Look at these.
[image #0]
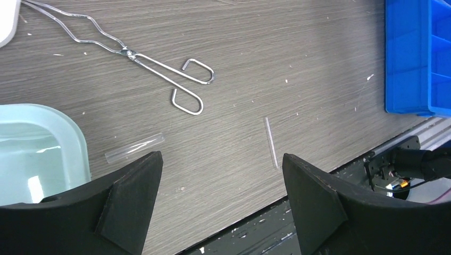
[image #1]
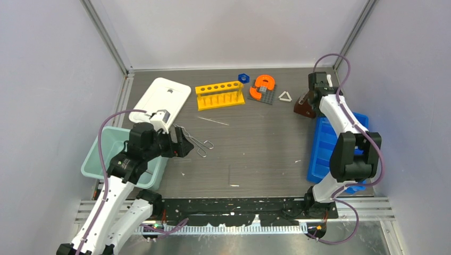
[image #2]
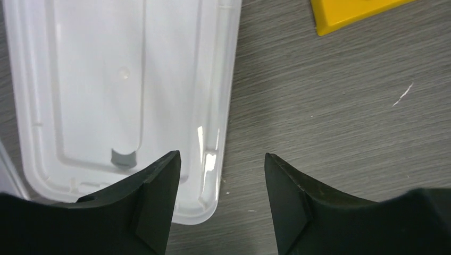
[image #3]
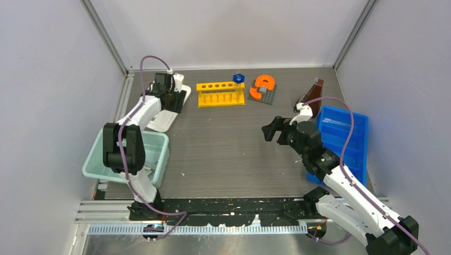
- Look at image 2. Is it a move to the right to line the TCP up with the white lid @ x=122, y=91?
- no
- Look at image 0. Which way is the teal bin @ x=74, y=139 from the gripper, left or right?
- left
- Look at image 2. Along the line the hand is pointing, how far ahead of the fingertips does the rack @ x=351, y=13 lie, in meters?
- 0.103 m
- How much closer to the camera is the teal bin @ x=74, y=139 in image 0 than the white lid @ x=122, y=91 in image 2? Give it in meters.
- 0.082 m
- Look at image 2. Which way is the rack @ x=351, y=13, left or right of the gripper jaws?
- right
